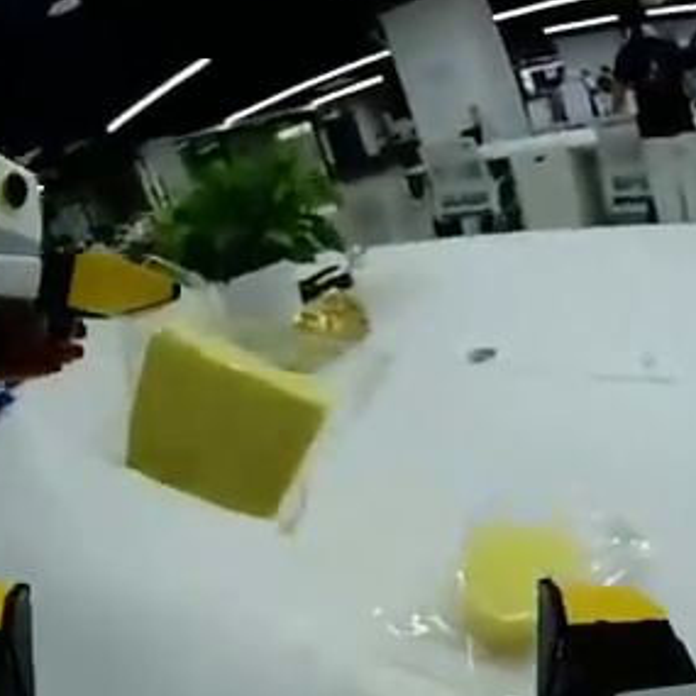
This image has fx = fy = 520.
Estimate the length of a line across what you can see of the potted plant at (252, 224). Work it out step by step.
Physical span ≈ 27.7 cm
Endpoints: (212, 281), (301, 158)
Apparent span = √((301 − 212)² + (281 − 158)²) = 152 px
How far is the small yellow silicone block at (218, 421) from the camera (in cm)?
21.6
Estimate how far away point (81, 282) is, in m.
0.23
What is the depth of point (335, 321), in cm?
76.1
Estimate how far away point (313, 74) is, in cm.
496.8
